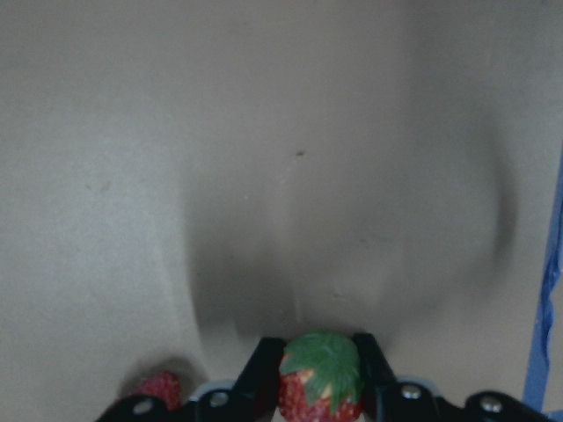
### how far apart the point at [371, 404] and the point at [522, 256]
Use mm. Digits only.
76

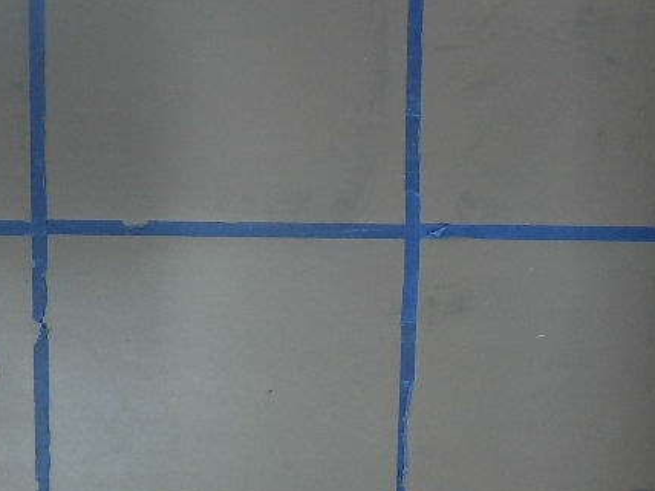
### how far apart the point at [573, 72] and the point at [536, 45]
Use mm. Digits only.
30

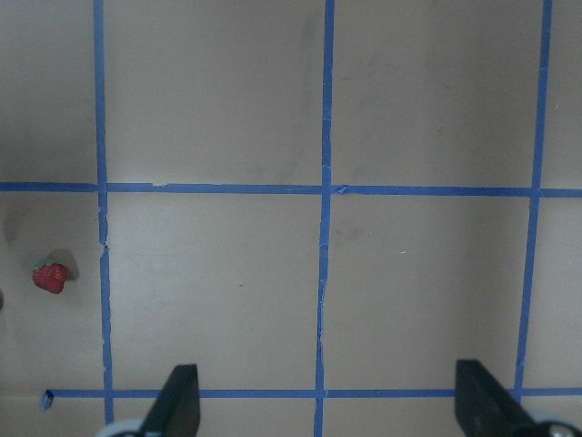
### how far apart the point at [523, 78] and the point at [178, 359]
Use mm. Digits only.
491

